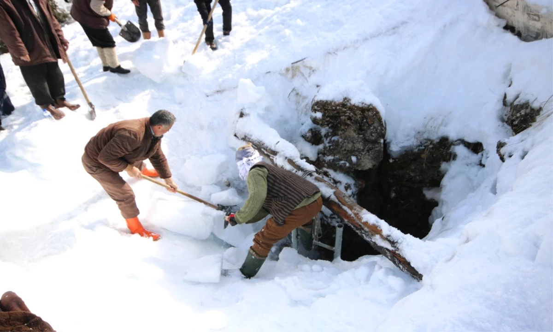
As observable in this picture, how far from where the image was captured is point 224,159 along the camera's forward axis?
14.2 ft

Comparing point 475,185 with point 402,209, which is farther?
point 402,209

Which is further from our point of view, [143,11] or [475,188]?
[143,11]

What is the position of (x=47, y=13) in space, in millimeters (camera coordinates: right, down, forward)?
(-2857, -1904, 4066)

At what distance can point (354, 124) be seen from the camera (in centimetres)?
425

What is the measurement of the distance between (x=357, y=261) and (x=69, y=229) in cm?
305

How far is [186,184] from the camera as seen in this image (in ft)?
14.1

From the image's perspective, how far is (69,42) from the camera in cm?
604

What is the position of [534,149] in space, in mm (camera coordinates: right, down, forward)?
(2375, -155, 3006)

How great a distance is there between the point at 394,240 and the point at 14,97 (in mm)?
5725

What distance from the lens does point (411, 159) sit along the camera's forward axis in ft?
14.8

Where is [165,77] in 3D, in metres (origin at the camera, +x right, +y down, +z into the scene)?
(-1.79, -1.42, 5.26)

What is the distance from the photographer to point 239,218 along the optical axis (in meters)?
3.21

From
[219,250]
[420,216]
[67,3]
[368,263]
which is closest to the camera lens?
[368,263]

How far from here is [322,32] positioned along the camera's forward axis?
17.2ft

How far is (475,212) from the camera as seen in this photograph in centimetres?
325

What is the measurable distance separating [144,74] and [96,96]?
2.58 feet

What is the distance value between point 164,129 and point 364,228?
2213 mm

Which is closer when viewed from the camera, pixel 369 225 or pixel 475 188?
pixel 369 225

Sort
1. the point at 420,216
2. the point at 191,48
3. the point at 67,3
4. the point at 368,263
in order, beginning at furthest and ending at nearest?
1. the point at 67,3
2. the point at 191,48
3. the point at 420,216
4. the point at 368,263

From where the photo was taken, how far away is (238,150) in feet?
11.7

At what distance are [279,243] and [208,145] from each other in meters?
1.70

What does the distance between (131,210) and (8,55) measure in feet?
15.2
